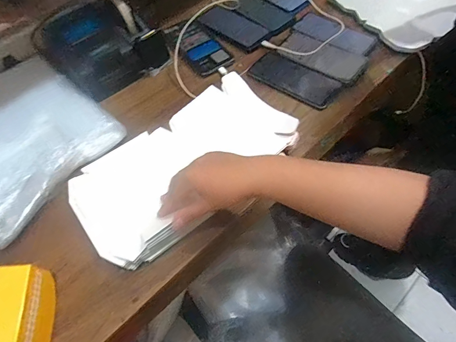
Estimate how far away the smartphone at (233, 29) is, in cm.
73.4
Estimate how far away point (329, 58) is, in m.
0.665
